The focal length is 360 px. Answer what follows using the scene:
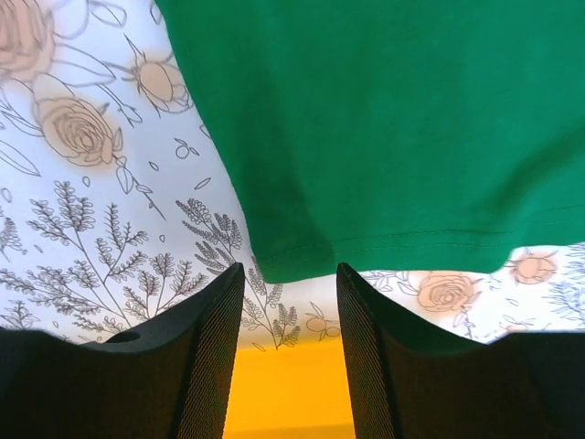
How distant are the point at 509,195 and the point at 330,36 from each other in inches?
3.63

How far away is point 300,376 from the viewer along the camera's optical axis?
0.721 ft

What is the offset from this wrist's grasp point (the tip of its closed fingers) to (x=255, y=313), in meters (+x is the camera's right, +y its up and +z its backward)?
(-0.018, -0.028, -0.038)

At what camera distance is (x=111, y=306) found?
188mm

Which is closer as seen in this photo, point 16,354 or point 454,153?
point 16,354

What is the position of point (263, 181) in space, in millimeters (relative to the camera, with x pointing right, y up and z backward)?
(-11, 16, -139)

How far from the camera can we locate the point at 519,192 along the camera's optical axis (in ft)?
0.454

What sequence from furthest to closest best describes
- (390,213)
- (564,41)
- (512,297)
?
(512,297) → (390,213) → (564,41)

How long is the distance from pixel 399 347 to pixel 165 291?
0.143 meters

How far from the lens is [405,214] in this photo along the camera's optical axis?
0.147 meters

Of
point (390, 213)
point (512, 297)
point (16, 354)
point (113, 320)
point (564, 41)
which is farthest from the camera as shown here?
point (113, 320)

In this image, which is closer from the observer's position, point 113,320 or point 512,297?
point 512,297

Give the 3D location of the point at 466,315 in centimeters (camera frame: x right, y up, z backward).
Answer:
(8.9, -4.8, -18.4)

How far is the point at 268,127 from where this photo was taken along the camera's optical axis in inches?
4.97

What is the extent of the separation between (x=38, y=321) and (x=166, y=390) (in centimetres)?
18.5

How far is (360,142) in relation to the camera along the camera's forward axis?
0.129 meters

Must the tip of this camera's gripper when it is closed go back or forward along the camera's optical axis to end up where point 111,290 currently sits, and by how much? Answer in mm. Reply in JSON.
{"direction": "forward", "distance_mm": 31}

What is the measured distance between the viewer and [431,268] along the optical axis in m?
0.163

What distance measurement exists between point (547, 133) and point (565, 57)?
0.083 feet

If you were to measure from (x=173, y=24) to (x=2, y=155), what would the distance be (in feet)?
0.287

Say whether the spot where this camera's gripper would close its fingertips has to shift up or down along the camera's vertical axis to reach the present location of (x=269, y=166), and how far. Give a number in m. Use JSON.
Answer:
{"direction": "up", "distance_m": 0.040}

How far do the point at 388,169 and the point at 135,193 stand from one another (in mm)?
100

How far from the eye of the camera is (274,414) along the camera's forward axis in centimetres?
25.1

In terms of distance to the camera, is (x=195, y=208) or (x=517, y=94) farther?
(x=195, y=208)

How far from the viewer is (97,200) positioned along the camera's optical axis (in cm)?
14.7

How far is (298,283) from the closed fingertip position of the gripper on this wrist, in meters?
0.026

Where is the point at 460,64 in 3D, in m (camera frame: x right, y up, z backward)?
(0.053, 0.050, -0.112)
